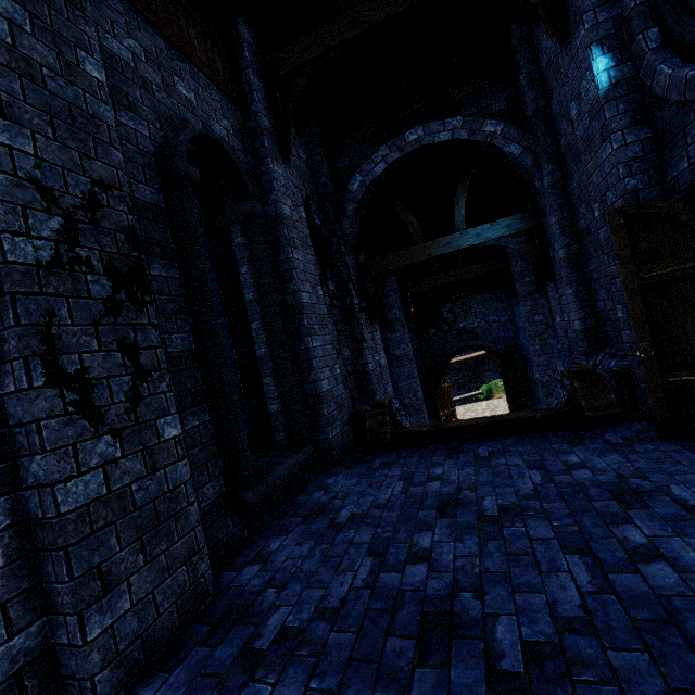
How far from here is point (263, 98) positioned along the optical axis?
231 inches

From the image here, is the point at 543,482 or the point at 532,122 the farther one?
the point at 532,122

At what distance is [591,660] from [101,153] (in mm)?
4476

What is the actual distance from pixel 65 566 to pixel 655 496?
4.25 meters

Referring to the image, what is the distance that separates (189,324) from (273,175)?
3297 mm

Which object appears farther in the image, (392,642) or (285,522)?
(285,522)

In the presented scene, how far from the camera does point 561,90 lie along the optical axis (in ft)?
19.6

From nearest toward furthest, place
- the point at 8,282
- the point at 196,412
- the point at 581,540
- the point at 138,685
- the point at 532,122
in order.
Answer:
the point at 8,282 → the point at 138,685 → the point at 581,540 → the point at 196,412 → the point at 532,122

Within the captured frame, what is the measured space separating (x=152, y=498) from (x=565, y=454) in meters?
4.25

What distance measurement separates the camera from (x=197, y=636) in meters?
2.44

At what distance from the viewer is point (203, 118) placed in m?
4.61

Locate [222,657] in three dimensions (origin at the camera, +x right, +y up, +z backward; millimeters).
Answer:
(-797, -1969, -2207)

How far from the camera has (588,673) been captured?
5.37ft

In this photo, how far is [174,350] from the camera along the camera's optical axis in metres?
3.35

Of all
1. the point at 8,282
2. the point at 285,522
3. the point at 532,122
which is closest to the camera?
the point at 8,282

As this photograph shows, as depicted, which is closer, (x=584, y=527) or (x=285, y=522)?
(x=584, y=527)

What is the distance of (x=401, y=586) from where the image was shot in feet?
8.14

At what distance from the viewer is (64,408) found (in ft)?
6.93

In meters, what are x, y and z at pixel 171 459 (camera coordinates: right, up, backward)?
(-1.39, -0.88, -2.73)

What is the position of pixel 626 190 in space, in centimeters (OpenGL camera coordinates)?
(333, 188, -416)

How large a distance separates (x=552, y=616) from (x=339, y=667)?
1.24 metres

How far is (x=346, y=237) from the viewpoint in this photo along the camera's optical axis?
336 inches

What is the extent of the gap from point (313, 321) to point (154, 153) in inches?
121
